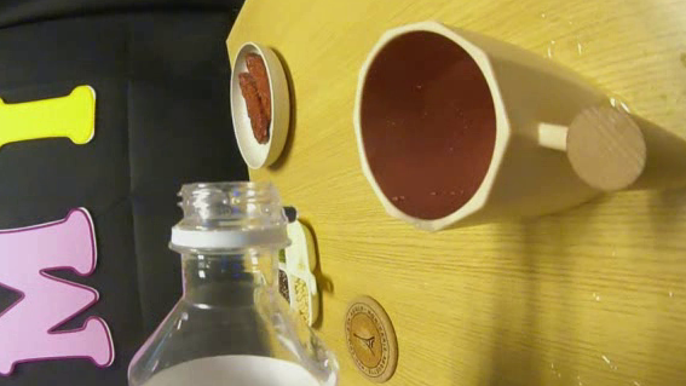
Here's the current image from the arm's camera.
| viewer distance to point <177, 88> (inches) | 33 |
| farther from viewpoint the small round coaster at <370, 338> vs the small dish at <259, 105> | small dish |
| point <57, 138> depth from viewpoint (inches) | 27 |
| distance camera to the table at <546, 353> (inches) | 8 |
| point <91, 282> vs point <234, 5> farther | point <234, 5> |
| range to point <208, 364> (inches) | 3 |
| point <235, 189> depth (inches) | 4 |
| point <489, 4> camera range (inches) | 9 |
